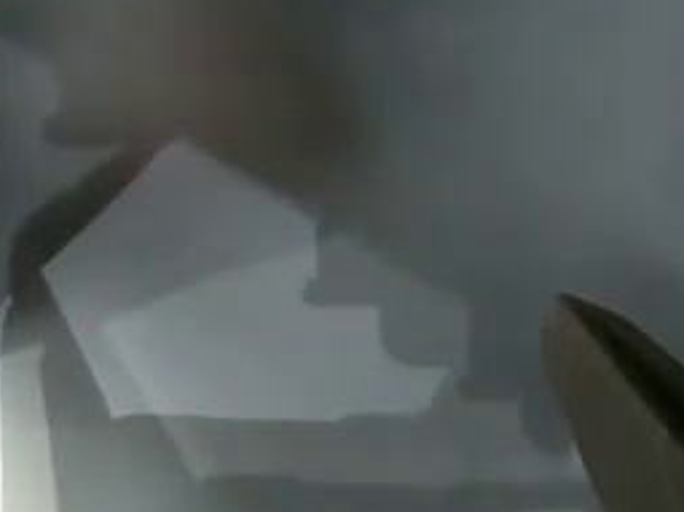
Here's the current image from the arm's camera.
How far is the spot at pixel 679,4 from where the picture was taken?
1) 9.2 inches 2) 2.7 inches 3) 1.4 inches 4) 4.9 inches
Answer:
1) 9.2 inches
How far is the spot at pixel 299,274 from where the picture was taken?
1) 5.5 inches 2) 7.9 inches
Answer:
2) 7.9 inches
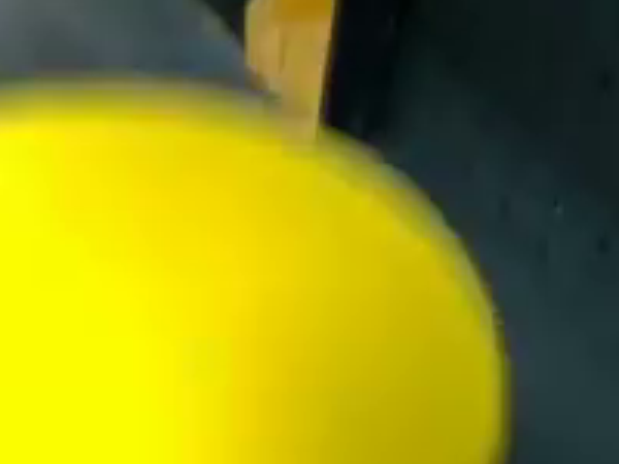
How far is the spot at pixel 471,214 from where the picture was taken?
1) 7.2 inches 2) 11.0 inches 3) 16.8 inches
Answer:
3) 16.8 inches
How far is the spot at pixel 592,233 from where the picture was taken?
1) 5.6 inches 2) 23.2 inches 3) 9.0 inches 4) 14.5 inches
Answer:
4) 14.5 inches
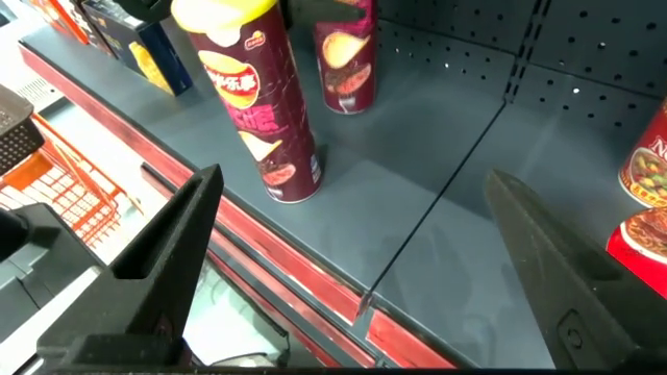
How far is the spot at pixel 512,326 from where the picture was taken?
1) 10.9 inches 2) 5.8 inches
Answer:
1) 10.9 inches
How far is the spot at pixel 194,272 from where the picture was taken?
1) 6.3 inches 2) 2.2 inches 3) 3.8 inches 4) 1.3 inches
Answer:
3) 3.8 inches
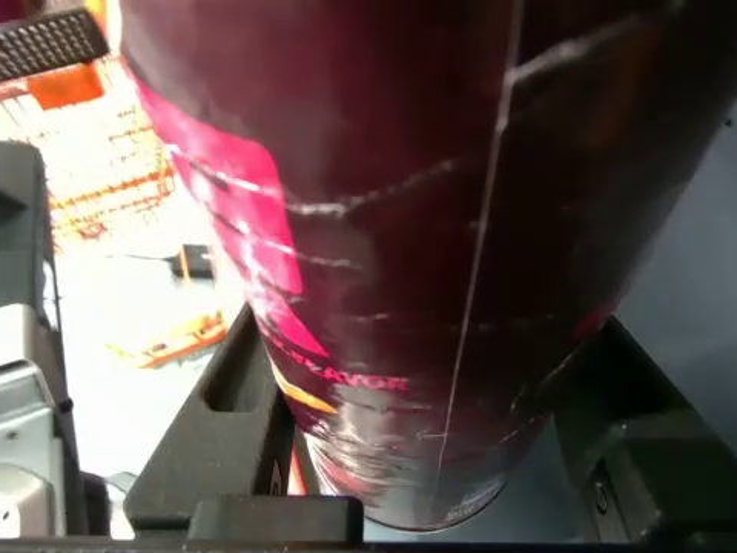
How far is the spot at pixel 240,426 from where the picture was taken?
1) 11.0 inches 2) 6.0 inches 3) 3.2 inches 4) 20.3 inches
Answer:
3) 3.2 inches
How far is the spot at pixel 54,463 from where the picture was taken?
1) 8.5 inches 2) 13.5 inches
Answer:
2) 13.5 inches
